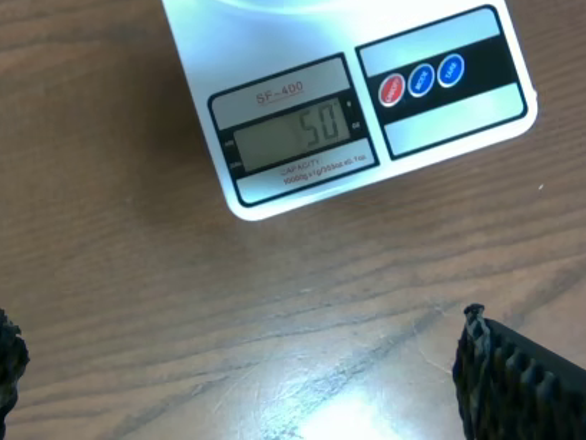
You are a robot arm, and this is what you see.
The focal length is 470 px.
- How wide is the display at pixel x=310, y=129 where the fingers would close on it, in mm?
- Around 19 mm
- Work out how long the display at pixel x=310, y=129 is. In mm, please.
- Around 51 mm
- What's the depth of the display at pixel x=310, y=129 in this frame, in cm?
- Around 21.7 cm
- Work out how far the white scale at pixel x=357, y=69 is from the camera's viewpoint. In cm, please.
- Around 21.6 cm
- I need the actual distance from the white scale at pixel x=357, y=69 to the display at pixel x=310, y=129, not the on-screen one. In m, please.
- Around 0.036 m
